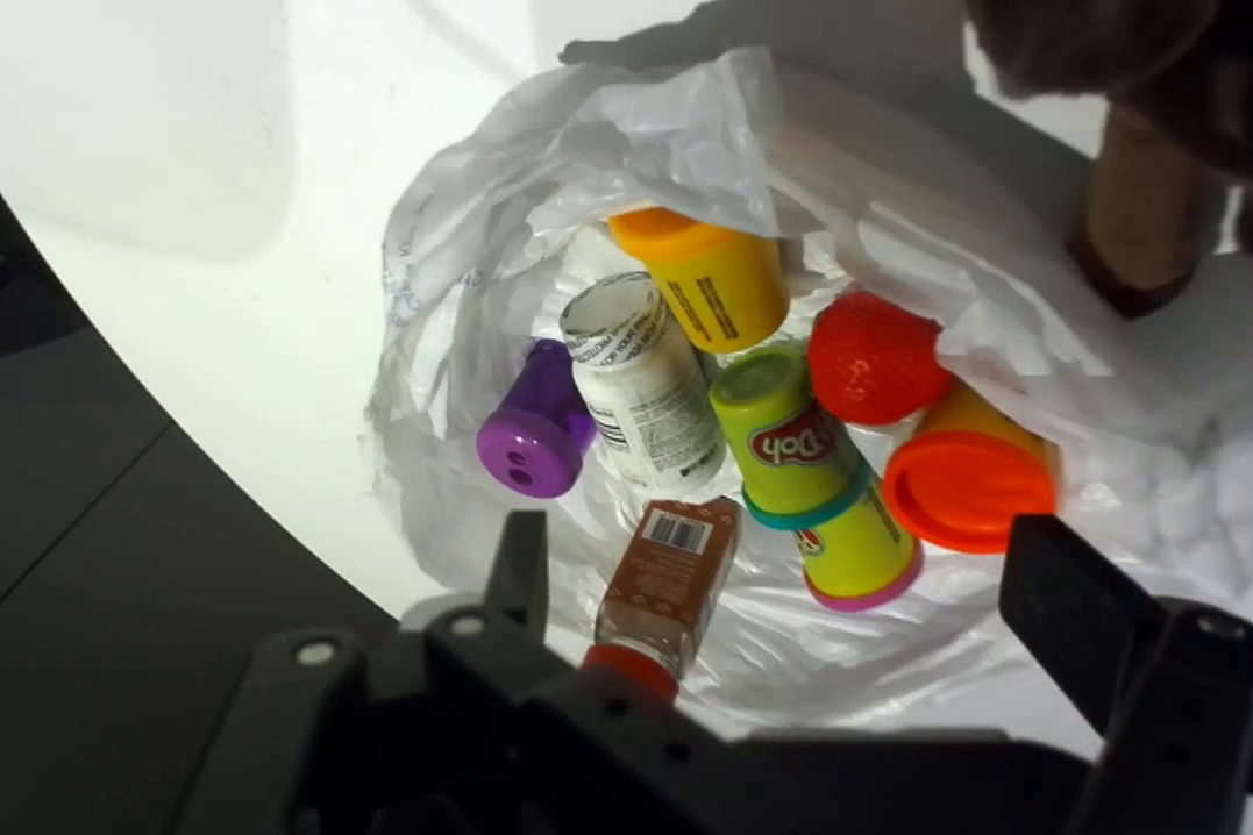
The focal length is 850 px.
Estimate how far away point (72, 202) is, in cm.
45.2
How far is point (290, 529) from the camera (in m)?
0.670
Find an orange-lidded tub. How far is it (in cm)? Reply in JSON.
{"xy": [968, 489], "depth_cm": 26.7}
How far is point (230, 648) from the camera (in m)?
2.164
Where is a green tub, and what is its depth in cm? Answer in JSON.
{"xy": [789, 454], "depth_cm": 30.1}
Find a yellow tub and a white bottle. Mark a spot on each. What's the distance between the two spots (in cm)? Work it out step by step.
Yellow tub: at (712, 285), depth ≈ 25.7 cm
White bottle: at (646, 395), depth ≈ 30.9 cm
Offset across the image ≈ 3.7 cm
Depth offset = 30.9 - 25.7 = 5.2 cm
Distance = √(offset across the image² + depth offset²) = √(3.7² + 5.2²) = 6.4 cm
